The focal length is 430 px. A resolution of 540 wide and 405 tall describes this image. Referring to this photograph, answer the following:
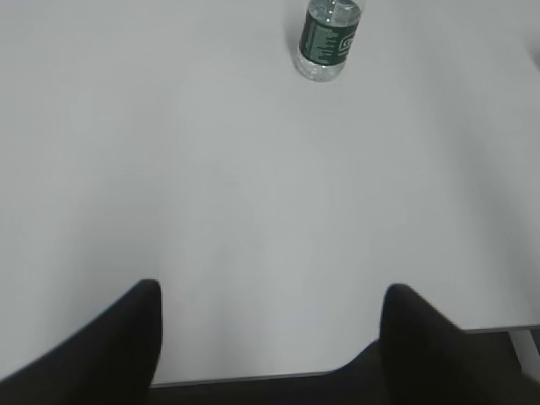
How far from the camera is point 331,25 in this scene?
0.45m

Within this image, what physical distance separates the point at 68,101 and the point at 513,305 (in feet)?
1.51

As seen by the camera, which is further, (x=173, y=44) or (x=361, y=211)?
(x=173, y=44)

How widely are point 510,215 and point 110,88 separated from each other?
0.43 metres

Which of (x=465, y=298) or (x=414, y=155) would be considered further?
(x=414, y=155)

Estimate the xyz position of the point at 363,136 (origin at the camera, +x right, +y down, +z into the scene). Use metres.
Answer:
(0.101, -0.072, 0.465)

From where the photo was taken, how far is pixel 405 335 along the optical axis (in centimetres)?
10.3

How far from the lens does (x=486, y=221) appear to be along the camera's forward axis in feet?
1.38

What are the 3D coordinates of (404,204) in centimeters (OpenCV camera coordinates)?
(13.0, 0.2, 42.1)

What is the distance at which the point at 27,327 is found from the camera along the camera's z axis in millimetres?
322

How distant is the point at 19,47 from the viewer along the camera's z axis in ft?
1.57

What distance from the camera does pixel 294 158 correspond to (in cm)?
43.8

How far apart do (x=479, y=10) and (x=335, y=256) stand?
473 mm

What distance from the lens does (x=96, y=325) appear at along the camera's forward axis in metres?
0.09

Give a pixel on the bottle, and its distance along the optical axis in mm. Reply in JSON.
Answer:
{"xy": [328, 36], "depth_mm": 456}

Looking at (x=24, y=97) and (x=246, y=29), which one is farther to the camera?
(x=246, y=29)

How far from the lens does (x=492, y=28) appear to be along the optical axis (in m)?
0.60

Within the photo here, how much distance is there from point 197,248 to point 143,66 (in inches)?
9.34
